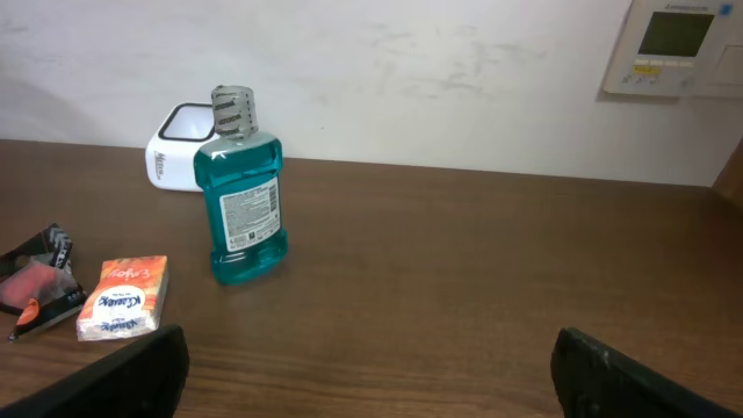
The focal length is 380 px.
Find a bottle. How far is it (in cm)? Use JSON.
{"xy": [238, 161], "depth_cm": 30.5}
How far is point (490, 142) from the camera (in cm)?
62.1
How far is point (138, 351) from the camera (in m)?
0.076
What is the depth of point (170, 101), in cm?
60.1
